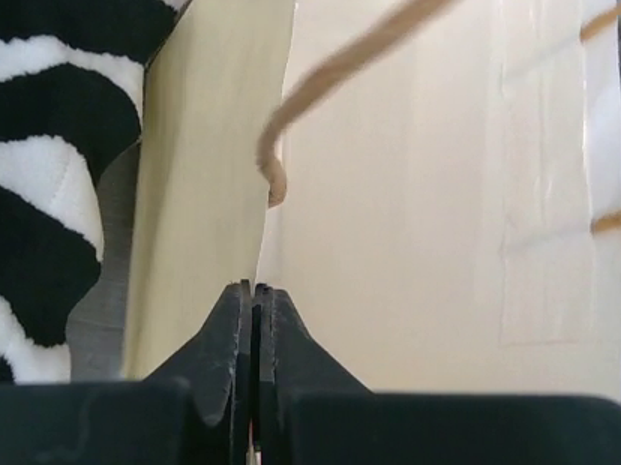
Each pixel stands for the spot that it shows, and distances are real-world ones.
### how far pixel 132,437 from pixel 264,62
17.5 centimeters

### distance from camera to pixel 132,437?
3.3 centimeters

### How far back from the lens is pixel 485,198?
33.1 centimeters

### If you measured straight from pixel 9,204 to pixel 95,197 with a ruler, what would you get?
4.4 centimeters

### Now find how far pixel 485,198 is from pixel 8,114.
24.5 centimeters

